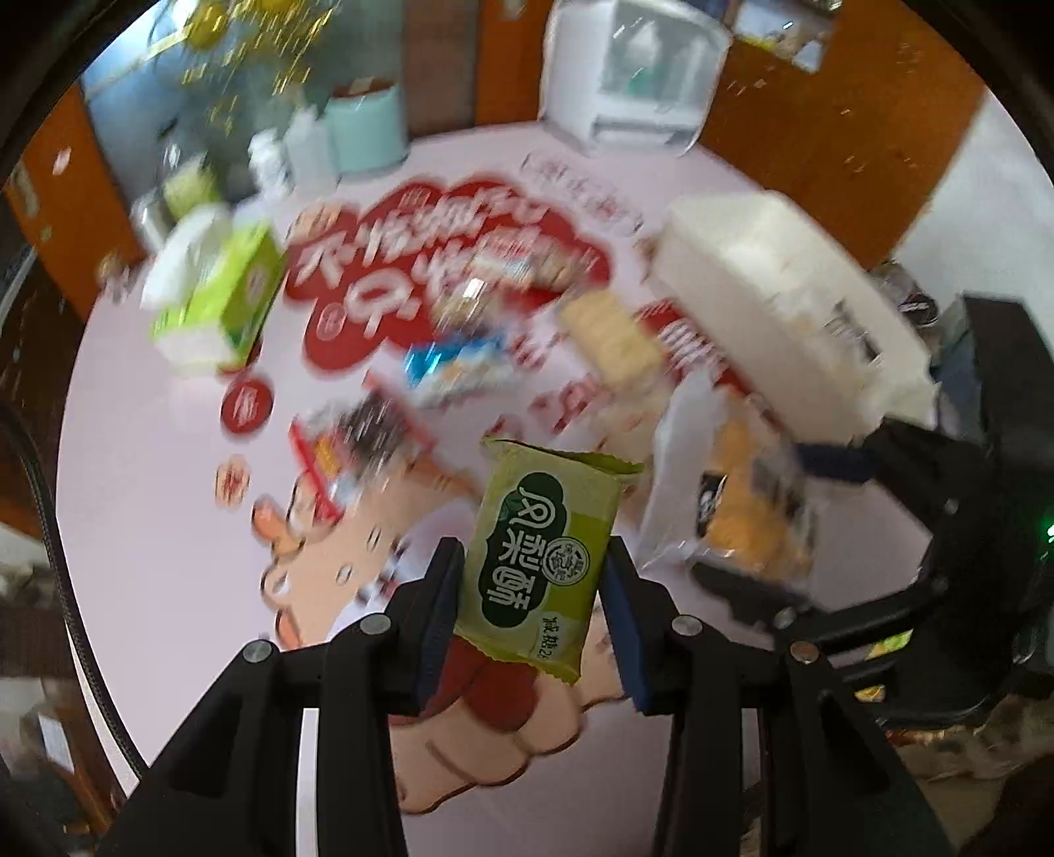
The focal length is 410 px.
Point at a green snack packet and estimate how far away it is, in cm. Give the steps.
Pixel: (544, 558)
Opposite edges: (473, 534), (600, 573)
Apparent size = √((600 - 473)² + (573 - 534)²) = 133 px
True size ≈ 3.7 cm
Distance from the camera = focal length × true size / apparent size = 410 × 3.7 / 133 = 11.4 cm
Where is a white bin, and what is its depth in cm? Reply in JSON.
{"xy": [791, 296], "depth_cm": 34.5}
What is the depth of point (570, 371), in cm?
32.6
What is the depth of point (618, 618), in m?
0.092
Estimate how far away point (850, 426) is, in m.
0.248
